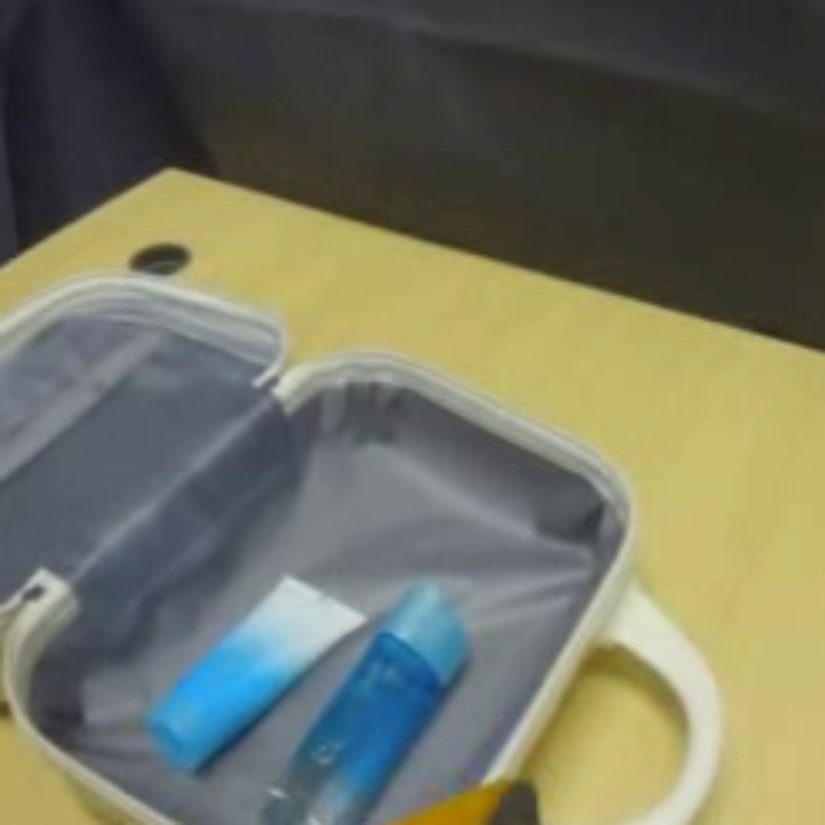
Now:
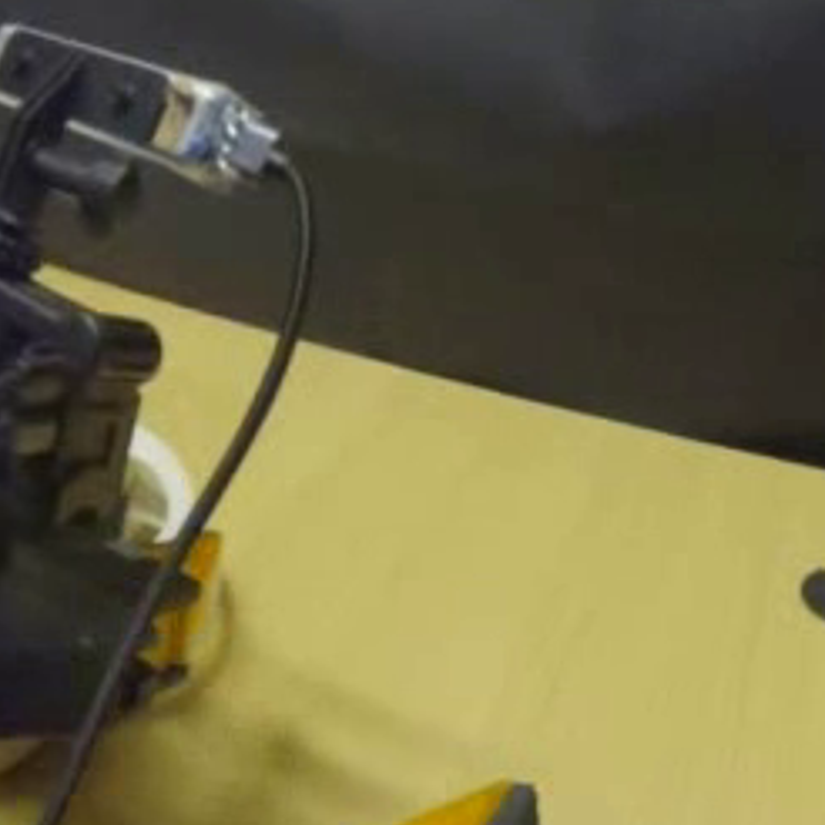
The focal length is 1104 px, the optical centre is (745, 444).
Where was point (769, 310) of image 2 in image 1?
out of view
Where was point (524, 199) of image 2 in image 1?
out of view
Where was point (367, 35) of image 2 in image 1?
out of view
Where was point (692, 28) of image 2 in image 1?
out of view
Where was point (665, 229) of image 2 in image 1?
out of view
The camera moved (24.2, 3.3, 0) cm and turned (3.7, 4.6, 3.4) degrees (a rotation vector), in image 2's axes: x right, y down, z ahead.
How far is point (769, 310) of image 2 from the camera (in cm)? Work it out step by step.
In image 1: out of view, so can't triangulate
Depth by eye ≈ 79.5 cm
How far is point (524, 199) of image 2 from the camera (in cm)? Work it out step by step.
In image 1: out of view, so can't triangulate
Depth by eye ≈ 76.9 cm
